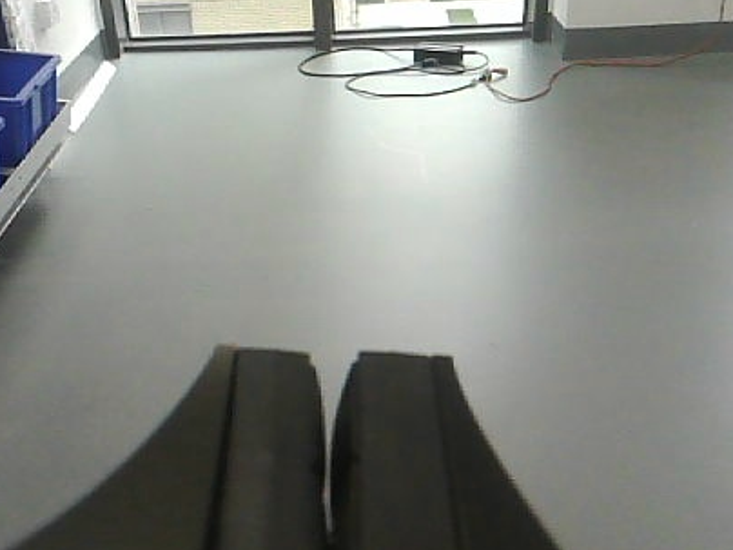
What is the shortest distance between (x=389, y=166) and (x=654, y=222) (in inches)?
26.83

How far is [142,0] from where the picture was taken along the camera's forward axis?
3303 millimetres

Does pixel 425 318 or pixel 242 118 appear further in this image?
pixel 242 118

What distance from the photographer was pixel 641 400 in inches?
60.14

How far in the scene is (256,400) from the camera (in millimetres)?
112

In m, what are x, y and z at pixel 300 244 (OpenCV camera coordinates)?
(-0.151, -0.069, 2.014)

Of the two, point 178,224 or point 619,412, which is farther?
point 178,224

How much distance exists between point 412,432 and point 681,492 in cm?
135.1

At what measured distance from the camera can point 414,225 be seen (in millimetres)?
2074

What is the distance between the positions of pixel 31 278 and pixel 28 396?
432 millimetres

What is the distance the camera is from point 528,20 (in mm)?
3266

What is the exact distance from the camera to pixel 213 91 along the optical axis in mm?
2955

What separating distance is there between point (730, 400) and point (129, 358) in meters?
1.041

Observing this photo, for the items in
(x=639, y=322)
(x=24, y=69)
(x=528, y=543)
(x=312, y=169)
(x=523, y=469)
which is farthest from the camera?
(x=312, y=169)

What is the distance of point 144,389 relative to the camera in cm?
157.6

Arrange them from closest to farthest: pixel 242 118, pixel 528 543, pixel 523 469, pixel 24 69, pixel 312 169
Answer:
pixel 528 543 → pixel 523 469 → pixel 24 69 → pixel 312 169 → pixel 242 118

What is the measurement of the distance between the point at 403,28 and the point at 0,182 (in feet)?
6.258

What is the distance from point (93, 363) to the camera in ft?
5.394

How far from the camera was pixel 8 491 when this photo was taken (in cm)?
136.9

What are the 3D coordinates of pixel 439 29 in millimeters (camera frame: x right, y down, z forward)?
(271, -912, 3304)

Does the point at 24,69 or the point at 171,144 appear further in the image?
the point at 171,144

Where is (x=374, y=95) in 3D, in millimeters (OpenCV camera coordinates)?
(25, -579, 2858)

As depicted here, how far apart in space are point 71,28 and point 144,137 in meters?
0.590
